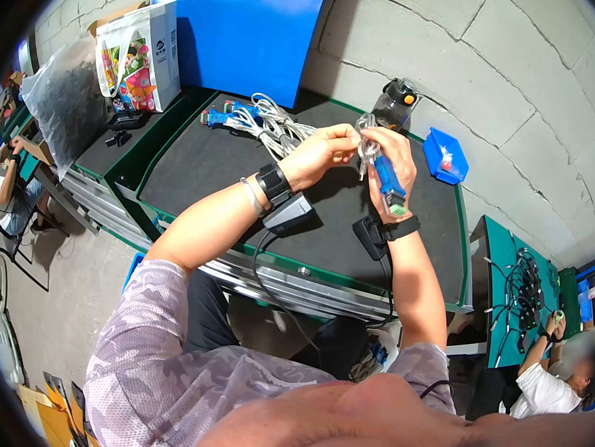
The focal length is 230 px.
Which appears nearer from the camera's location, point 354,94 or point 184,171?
point 184,171

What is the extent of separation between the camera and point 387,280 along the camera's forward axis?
0.358 meters

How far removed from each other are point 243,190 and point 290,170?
0.069 metres

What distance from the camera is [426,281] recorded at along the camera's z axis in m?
0.304

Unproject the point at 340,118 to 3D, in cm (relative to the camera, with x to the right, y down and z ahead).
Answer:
(10.6, -27.1, 54.1)

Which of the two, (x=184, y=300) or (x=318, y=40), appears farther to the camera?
(x=318, y=40)

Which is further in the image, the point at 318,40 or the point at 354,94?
the point at 354,94

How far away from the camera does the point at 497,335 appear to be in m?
0.471

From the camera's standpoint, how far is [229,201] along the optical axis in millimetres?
295

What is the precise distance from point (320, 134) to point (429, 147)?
402 mm

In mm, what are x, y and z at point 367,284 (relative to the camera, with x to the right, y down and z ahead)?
(116, 102, 362)

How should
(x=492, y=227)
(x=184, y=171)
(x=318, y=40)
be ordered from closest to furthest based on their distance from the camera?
(x=184, y=171), (x=318, y=40), (x=492, y=227)

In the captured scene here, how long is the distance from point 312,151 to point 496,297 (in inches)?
30.84

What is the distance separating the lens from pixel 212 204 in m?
0.292

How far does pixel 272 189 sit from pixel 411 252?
221 mm

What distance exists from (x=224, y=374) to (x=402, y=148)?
1.239ft

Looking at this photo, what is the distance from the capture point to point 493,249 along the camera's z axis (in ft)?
2.040

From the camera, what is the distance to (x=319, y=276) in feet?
1.236

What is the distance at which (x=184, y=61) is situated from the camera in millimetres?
432

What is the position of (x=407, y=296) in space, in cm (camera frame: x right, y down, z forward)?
(16.8, 11.3, 31.2)

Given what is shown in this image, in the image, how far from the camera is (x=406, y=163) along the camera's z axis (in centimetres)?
27.4

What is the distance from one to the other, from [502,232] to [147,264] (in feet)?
3.740

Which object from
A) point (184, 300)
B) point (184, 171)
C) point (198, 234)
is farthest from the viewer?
point (184, 171)
